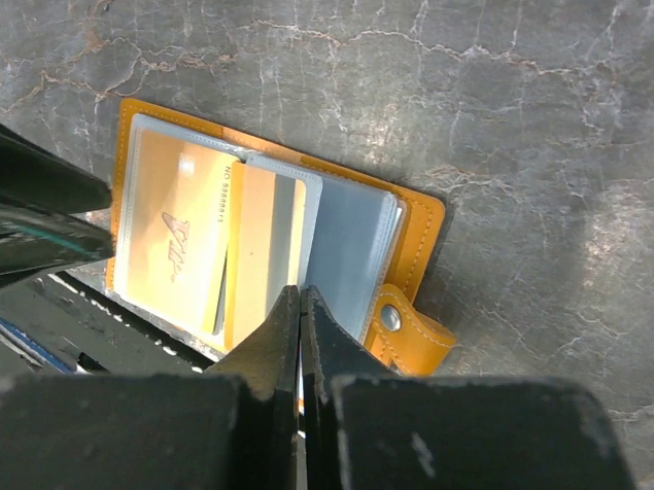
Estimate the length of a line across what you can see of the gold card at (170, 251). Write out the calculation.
Physical size ≈ 8.7 cm
Edges: (162, 317), (186, 141)
Size in the image = √((186 − 162)² + (317 − 141)²) = 178 px
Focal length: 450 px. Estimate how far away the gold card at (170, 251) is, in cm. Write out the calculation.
Distance = focal length × physical size ÷ size in the image = 450 × 8.7 ÷ 178 = 22.0 cm
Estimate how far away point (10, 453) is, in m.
0.030
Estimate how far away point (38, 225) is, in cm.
17.0
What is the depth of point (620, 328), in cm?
13.7
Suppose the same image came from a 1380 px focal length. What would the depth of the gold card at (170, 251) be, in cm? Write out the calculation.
Distance = focal length × physical size ÷ size in the image = 1380 × 8.7 ÷ 178 = 67.4 cm
